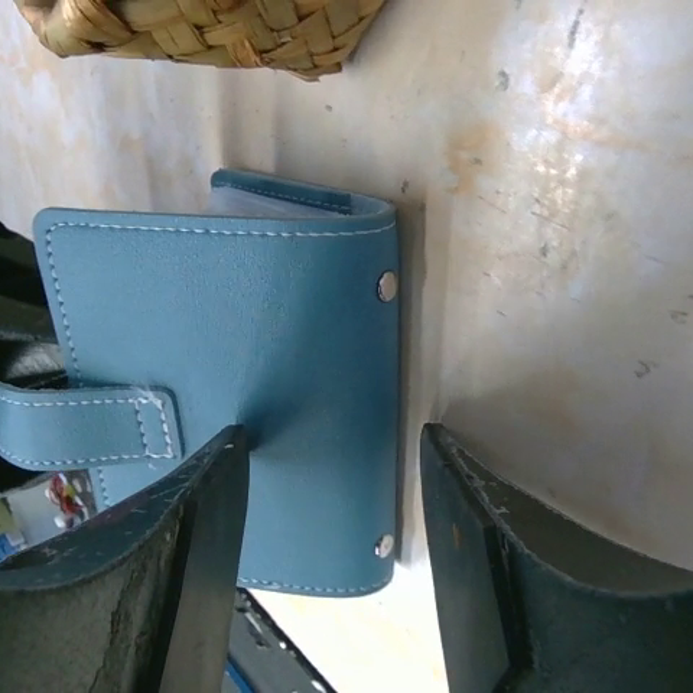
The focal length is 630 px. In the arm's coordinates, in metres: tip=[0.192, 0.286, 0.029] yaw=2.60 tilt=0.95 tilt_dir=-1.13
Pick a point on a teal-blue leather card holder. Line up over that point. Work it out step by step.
Teal-blue leather card holder: at (227, 314)
Going straight down, the gripper lands at: (336, 436)
Offset right in the image ≈ -0.015 m
Offset up in the image ≈ 0.031 m
Image right, in the arm's axes = (cos(yaw), sin(yaw)) = (cos(2.60), sin(2.60)) = (-0.857, 0.516)
Image up, in the arm's axes = (-sin(yaw), cos(yaw)) = (-0.516, -0.857)
Move = offset right × image right + offset up × image up = -0.015 × (-0.857, 0.516) + 0.031 × (-0.516, -0.857) = (-0.003, -0.034) m
New position = tip + move = (0.192, 0.286) + (-0.003, -0.034) = (0.189, 0.252) m
Distance to move = √((-0.003)² + (-0.034)²) = 0.034 m
Lined up before moving (within 0.02 m)? 0.034 ≥ 0.02, so no
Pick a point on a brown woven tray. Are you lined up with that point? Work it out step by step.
Brown woven tray: at (286, 35)
Going straight down, the gripper lands at: (336, 436)
Offset right in the image ≈ 0.000 m
Offset up in the image ≈ 0.085 m
Image right, in the arm's axes = (cos(yaw), sin(yaw)) = (cos(2.60), sin(2.60)) = (-0.857, 0.516)
Image up, in the arm's axes = (-sin(yaw), cos(yaw)) = (-0.516, -0.857)
Move = offset right × image right + offset up × image up = 0.000 × (-0.857, 0.516) + 0.085 × (-0.516, -0.857) = (-0.044, -0.073) m
New position = tip + move = (0.192, 0.286) + (-0.044, -0.073) = (0.148, 0.213) m
Distance to move = √((-0.044)² + (-0.073)²) = 0.085 m
Lined up (within 0.02 m)? 0.085 ≥ 0.02, so no
